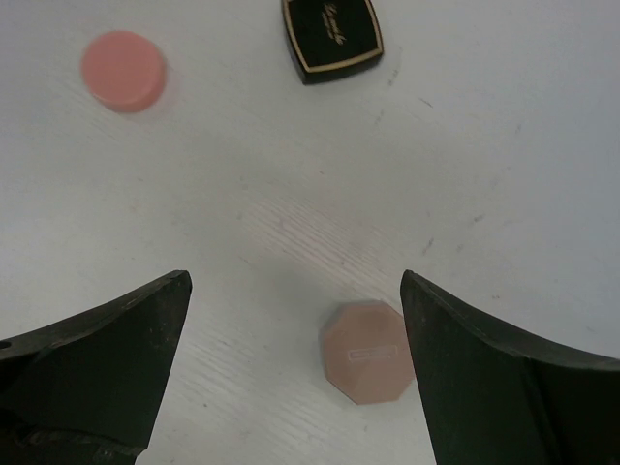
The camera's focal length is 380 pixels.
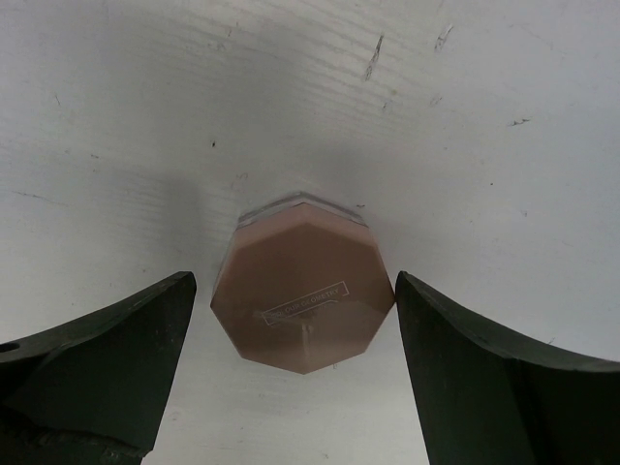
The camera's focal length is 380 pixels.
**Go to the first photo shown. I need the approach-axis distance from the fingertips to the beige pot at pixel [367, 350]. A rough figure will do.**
18 millimeters

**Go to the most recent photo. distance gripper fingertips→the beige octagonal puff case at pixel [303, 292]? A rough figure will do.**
15 millimeters

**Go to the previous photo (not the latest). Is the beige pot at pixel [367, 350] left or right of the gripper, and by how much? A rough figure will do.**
44 millimeters right

